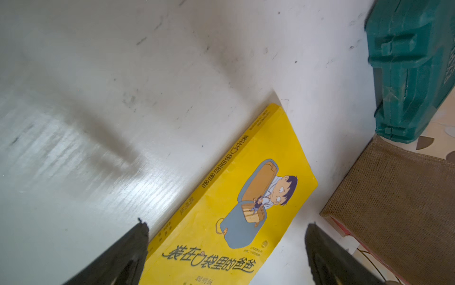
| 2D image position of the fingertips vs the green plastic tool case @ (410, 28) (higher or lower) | Lower |
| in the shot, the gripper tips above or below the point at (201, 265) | Above |
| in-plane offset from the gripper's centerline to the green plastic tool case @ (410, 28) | Right 7.3 inches, then up 4.4 inches |
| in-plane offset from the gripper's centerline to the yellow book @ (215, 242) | Left 0.4 inches, then down 2.7 inches |
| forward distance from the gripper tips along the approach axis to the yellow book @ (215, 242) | 1.5 inches |
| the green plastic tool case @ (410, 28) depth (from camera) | 6.3 inches |
